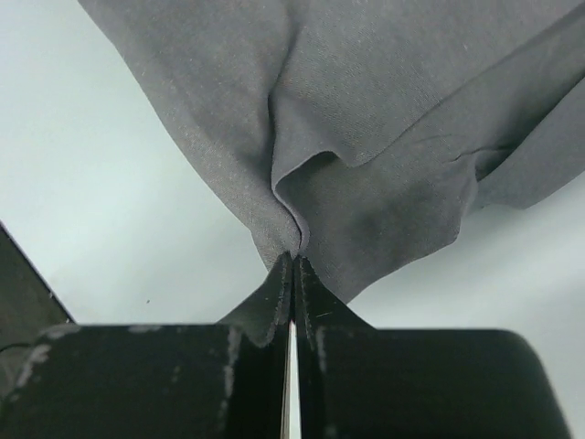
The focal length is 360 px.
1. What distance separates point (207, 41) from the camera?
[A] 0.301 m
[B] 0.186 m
[B]
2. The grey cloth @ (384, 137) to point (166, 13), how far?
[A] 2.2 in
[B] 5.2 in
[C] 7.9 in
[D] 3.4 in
[B]
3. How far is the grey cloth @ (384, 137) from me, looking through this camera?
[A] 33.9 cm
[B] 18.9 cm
[B]
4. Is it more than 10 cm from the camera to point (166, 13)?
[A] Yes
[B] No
[A]
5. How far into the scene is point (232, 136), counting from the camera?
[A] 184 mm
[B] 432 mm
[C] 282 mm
[A]
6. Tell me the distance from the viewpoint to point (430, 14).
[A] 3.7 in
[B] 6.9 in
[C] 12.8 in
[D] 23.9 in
[B]
